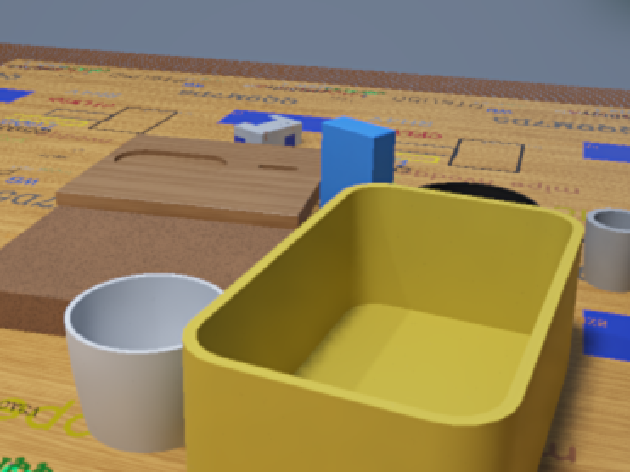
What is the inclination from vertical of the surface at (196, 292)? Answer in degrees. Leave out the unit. 3
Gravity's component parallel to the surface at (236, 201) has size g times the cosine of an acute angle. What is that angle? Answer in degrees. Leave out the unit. 89
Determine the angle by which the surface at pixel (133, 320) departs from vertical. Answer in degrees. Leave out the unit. 6
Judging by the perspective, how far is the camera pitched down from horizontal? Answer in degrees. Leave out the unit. 23
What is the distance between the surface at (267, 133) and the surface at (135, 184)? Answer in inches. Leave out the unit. 5.9
